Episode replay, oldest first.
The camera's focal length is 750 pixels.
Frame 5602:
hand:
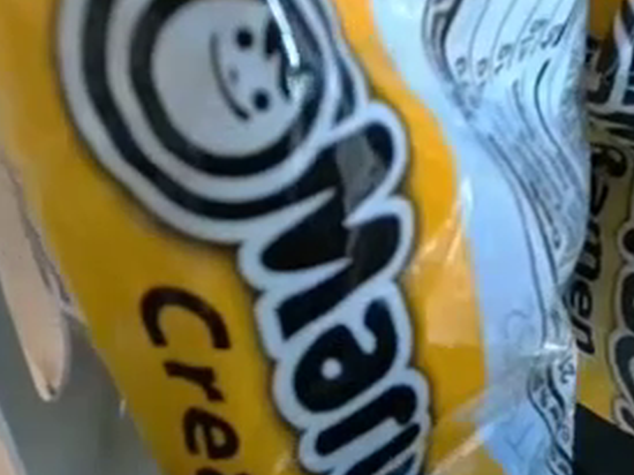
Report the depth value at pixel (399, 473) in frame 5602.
Around 2.3 inches
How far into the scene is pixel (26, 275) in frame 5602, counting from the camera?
Around 7.8 inches
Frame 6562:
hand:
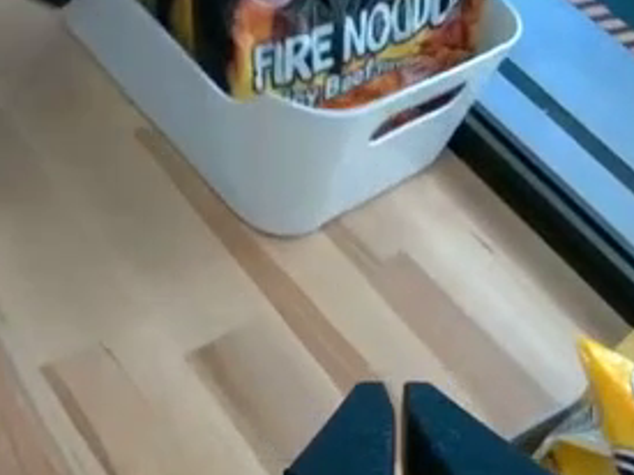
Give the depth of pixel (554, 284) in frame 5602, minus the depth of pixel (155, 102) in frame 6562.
-10.9 inches
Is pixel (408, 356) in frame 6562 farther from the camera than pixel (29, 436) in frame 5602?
Yep
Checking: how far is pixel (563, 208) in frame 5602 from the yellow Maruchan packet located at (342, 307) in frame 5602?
Around 1.0 inches
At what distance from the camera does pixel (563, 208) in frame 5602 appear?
Around 2.6 inches
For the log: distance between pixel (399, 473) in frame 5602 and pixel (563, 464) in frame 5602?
Around 0.7 inches
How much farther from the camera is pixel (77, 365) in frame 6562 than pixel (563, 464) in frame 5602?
8.0 inches
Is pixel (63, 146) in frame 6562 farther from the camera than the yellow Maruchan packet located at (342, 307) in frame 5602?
Yep
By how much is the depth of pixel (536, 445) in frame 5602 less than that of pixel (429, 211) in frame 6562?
11.8 inches
